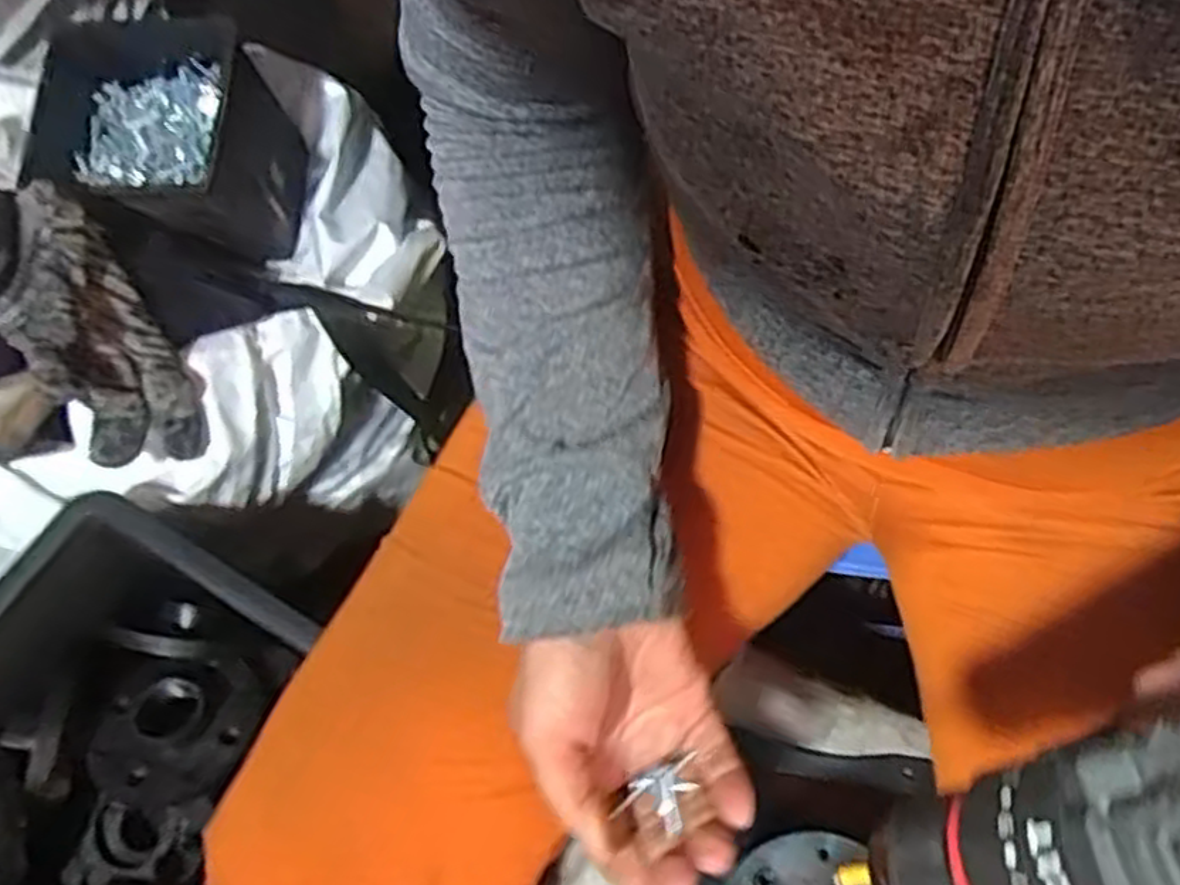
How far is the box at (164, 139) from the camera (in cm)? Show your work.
Opposite edges: (22, 159), (309, 159)
Real size ≈ 20.2 cm
Size in pixels = 309 − 22 = 287 px
Focal length ≈ 910 px
Distance = focal length × real size ÷ size in pixels = 910 × 20.2 ÷ 287 = 64.0 cm
